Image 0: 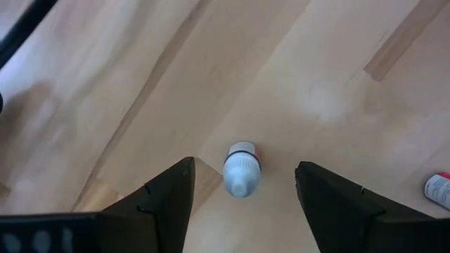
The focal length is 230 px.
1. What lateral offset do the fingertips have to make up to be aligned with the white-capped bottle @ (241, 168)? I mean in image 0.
left: 0.4 centimetres
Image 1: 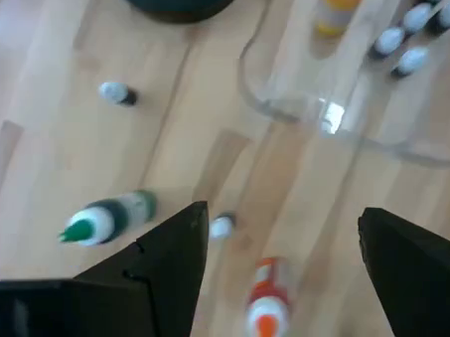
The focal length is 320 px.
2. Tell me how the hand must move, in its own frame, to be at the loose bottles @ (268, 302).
left: 0.3 centimetres, down: 12.4 centimetres and forward: 9.1 centimetres
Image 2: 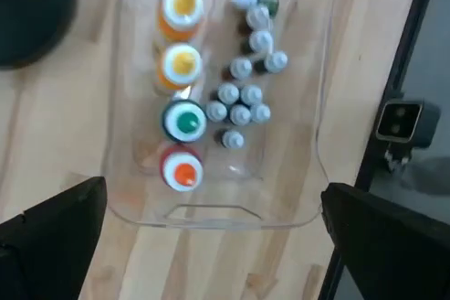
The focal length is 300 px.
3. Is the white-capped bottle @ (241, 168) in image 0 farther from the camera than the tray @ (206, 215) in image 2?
nope
